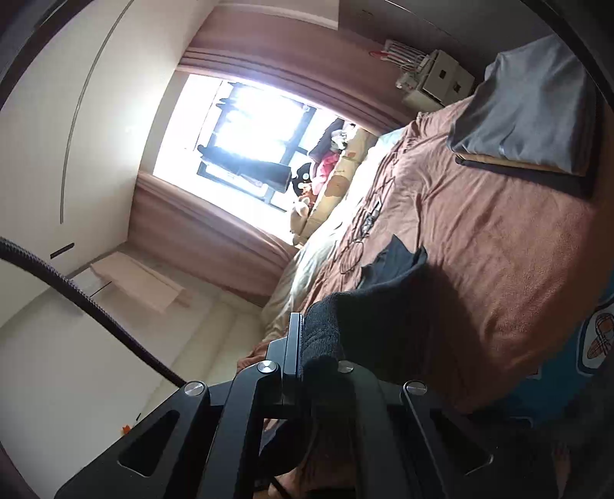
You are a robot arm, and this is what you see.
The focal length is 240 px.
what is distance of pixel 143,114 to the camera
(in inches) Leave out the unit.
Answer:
54.7
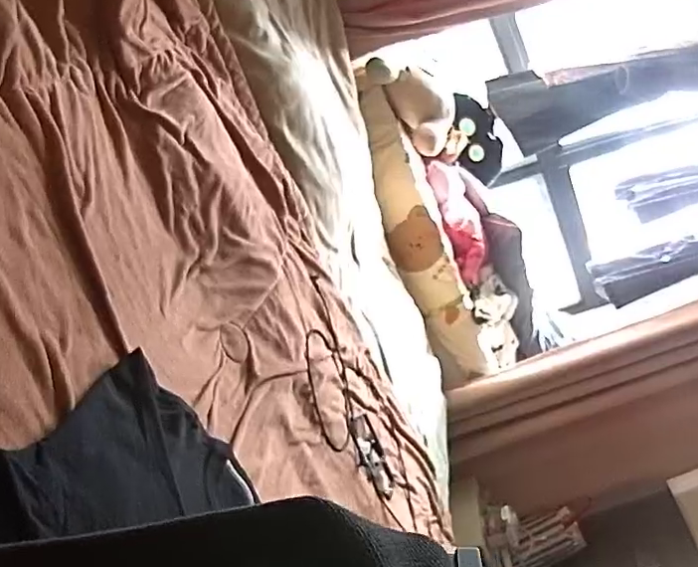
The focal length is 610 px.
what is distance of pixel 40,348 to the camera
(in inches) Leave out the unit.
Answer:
17.0
